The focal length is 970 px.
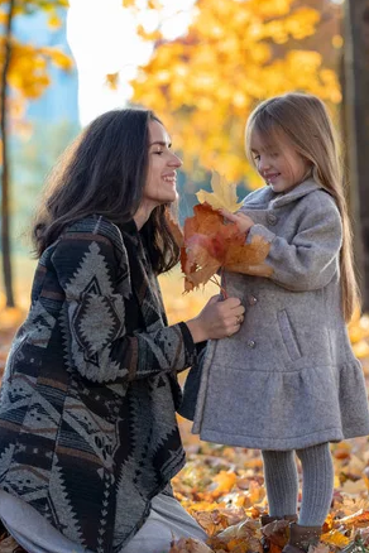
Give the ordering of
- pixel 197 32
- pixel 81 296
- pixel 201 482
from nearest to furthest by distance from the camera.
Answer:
1. pixel 81 296
2. pixel 201 482
3. pixel 197 32

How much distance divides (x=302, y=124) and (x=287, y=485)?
123 centimetres

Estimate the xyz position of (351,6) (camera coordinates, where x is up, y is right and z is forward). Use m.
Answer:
(2.50, 1.55, 9.04)

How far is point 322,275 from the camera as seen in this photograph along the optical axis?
3093mm

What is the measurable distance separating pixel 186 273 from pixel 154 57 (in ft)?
29.5

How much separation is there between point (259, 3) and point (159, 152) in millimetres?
8468

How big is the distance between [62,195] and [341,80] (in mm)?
9674

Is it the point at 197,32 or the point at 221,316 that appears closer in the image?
the point at 221,316

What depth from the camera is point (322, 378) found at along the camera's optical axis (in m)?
3.05

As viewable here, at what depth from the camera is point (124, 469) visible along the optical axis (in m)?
3.14

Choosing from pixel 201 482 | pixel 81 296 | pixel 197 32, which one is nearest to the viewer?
pixel 81 296

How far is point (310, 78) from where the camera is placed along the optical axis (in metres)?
14.1

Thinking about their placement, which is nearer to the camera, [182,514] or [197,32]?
[182,514]

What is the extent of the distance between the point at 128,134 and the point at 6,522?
4.37 ft

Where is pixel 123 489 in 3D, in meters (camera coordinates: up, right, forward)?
(-0.68, -0.20, 3.11)

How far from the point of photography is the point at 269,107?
3.17 metres

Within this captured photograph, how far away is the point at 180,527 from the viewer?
3.24 meters

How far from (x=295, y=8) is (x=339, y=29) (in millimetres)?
778

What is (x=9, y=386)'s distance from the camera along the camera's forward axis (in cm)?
315

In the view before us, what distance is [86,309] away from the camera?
118 inches

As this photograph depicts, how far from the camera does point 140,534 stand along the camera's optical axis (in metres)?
3.10

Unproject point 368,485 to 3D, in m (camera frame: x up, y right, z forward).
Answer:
(-0.91, 0.80, 4.19)

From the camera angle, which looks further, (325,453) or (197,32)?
(197,32)
